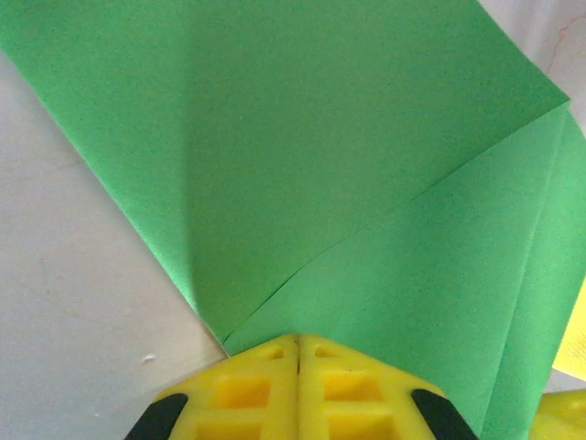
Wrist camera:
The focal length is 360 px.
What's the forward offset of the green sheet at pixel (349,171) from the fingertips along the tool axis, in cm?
Around 2.0 centimeters
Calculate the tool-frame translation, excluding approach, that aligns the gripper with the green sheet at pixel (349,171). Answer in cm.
1.3 centimeters right; 4.3 centimeters up
